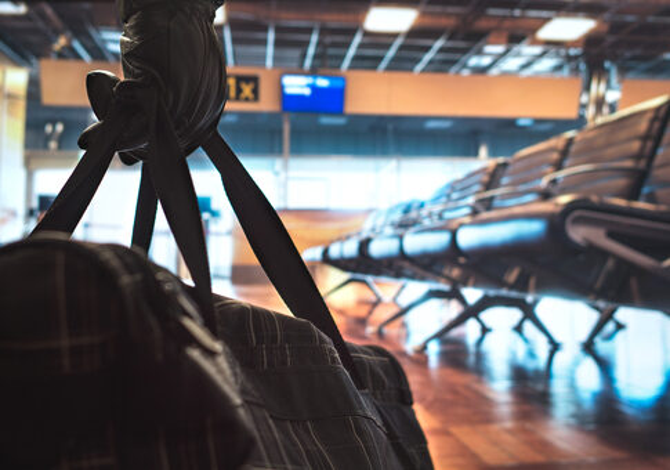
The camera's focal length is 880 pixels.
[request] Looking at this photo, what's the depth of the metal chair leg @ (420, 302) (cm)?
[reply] 456.2 cm
